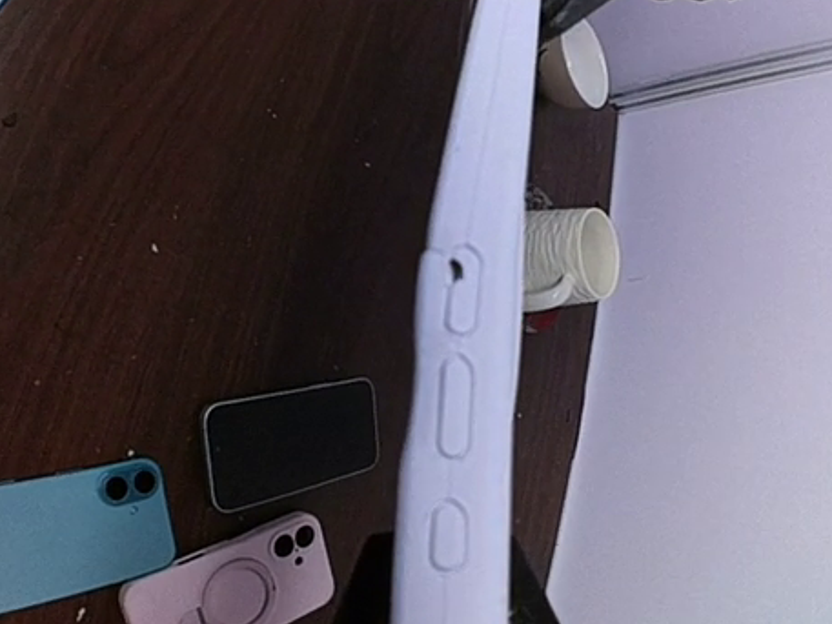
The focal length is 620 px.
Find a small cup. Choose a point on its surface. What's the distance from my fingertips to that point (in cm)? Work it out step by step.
Where the fingertips would meet: at (451, 564), depth ≈ 9.2 cm
Small cup: at (572, 246), depth ≈ 55.7 cm
Forward = object depth − fingertip depth = 55.7 − 9.2 = 46.5 cm
Right of the fingertips ≈ 11.8 cm
Down from the fingertips ≈ -4.3 cm
Straight-line distance = √(forward² + right² + down²) = √(46.5² + 11.8² + (-4.3)²) = 48.2 cm
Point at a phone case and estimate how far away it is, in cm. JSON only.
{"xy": [228, 593], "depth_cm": 32.9}
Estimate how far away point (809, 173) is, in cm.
70.7
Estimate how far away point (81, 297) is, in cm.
30.0
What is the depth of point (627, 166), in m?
0.897
